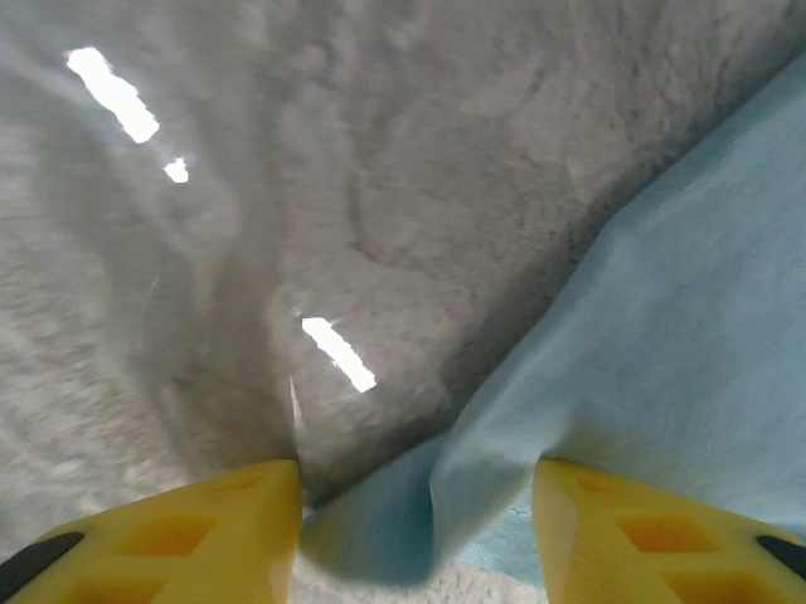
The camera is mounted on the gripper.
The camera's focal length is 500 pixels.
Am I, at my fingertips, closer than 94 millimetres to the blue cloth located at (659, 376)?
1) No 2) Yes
2

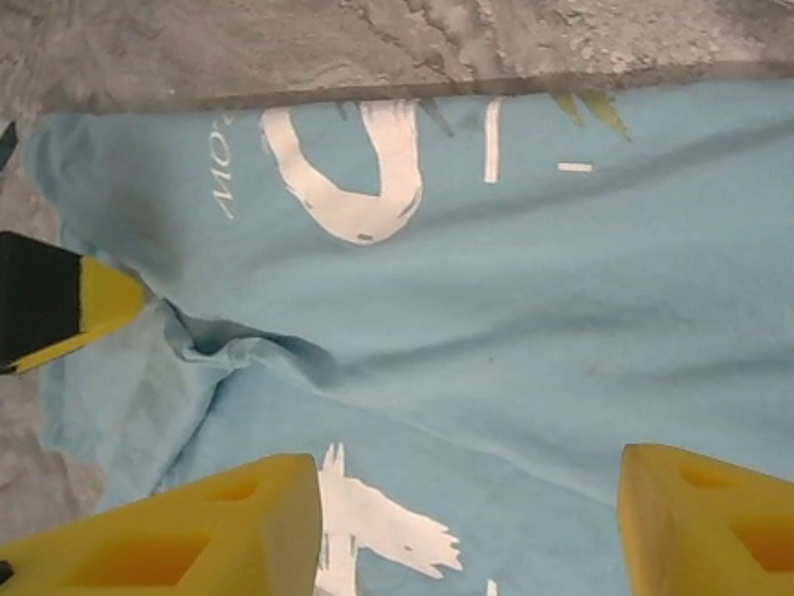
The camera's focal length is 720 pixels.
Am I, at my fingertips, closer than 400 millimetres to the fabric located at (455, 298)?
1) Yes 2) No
1

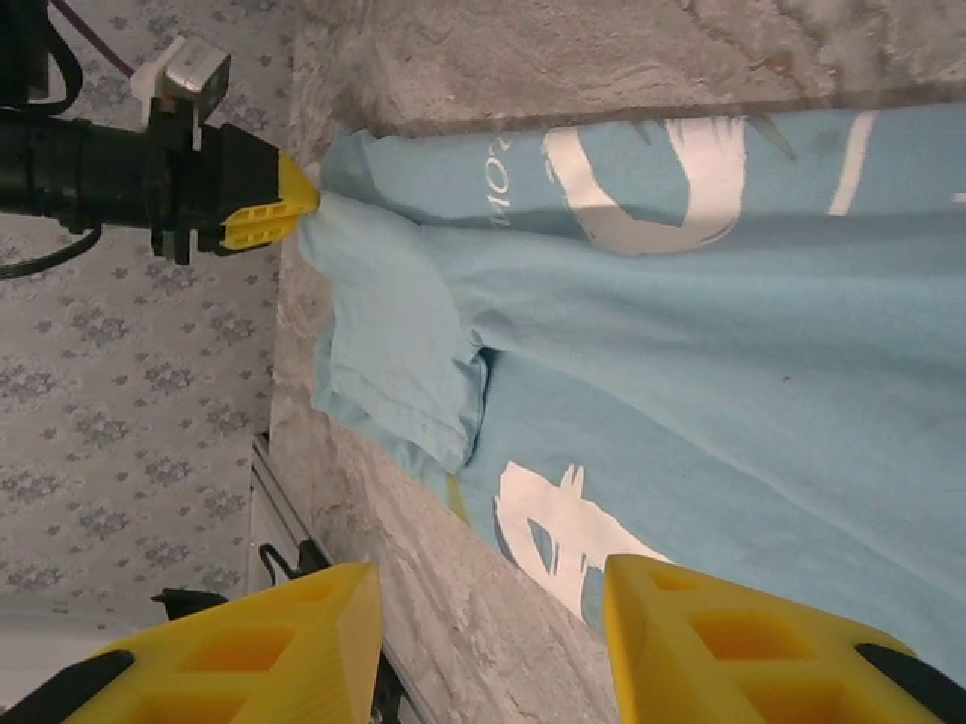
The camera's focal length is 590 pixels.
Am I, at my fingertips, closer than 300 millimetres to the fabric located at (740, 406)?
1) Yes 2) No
1

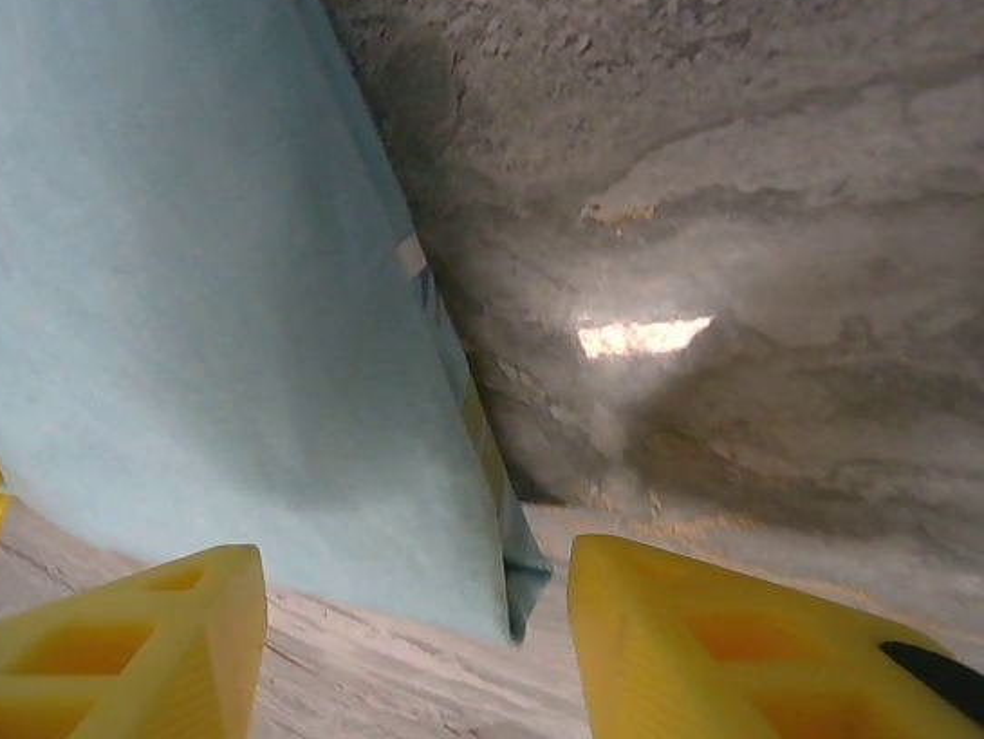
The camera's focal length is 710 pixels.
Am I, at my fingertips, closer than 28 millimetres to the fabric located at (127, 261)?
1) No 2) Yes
1

